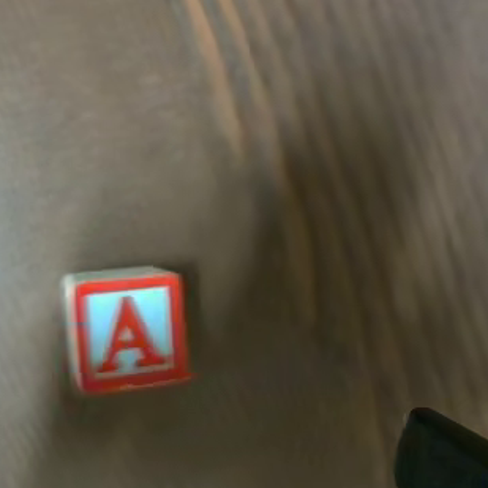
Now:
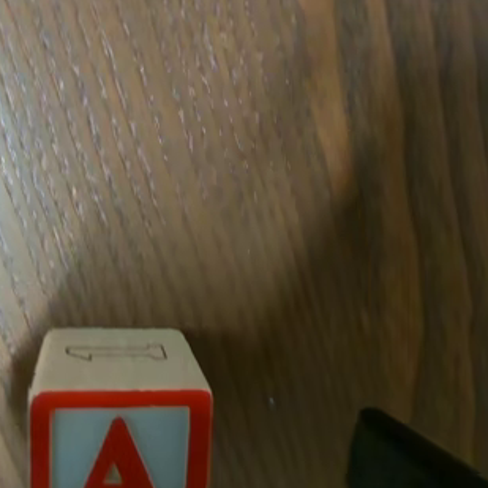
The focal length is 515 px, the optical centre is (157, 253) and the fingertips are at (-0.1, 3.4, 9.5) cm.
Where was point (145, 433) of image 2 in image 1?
[142, 305]
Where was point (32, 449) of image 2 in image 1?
[76, 323]
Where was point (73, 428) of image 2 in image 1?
[99, 306]
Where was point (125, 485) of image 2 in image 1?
[134, 341]
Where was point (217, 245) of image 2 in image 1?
[170, 207]
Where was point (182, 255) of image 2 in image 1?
[148, 215]
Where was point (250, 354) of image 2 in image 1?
[199, 279]
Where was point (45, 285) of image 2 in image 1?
[61, 245]
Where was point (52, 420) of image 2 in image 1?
[86, 302]
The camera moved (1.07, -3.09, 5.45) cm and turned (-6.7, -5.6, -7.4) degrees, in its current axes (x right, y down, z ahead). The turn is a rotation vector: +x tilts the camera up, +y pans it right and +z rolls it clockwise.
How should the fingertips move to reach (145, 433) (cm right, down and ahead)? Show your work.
Same point in image 1: (142, 305)
Lens distortion: small
Without the rotation = (142, 305) rotated by (6.7, 5.6, 7.4) degrees = (190, 246)
Disparity in y = 246 − 433 = -187 px
Pixels from centre = 246 − 253 = -7 px
Depth = (focal length × move down − pixels from centre × move ahead) ÷ disparity = (515 × (-3.09) − (-7) × 5.45) ÷ (-187) = (-1591.35 − (-38.15)) ÷ (-187) = -1553.2 ÷ (-187) = 8.3 cm
Right of the camera = (x − centre x) × depth ÷ focal length = (145 − 157) × 8.3 ÷ 515 = -0.2 cm
Down from the camera = (y − centre y) × depth ÷ focal length = (433 − 253) × 8.3 ÷ 515 = 2.9 cm
From the fingertips = (right, down, depth) − fingertips = (-0.2, 2.9, 8.3) − (-0.1, 3.4, 9.5) = (-0.1, -0.5, -1.2) cm
Between the fingers? yes
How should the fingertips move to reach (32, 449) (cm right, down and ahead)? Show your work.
Same point in image 1: (76, 323)
Lens distortion: small
Without the rotation = (76, 323) rotated by (6.7, 5.6, 7.4) degrees = (123, 254)
Disparity in y = 254 − 449 = -195 px
Pixels from centre = 254 − 253 = 1 px
Depth = (focal length × move down − pixels from centre × move ahead) ÷ disparity = (515 × (-3.09) − 1 × 5.45) ÷ (-195) = (-1591.35 − 5.45) ÷ (-195) = -1596.8 ÷ (-195) = 8.2 cm
Right of the camera = (x − centre x) × depth ÷ focal length = (32 − 157) × 8.2 ÷ 515 = -2.0 cm
Down from the camera = (y − centre y) × depth ÷ focal length = (449 − 253) × 8.2 ÷ 515 = 3.1 cm
From the fingertips = (right, down, depth) − fingertips = (-2.0, 3.1, 8.2) − (-0.1, 3.4, 9.5) = (-1.9, -0.3, -1.3) cm
Between the fingers? yes
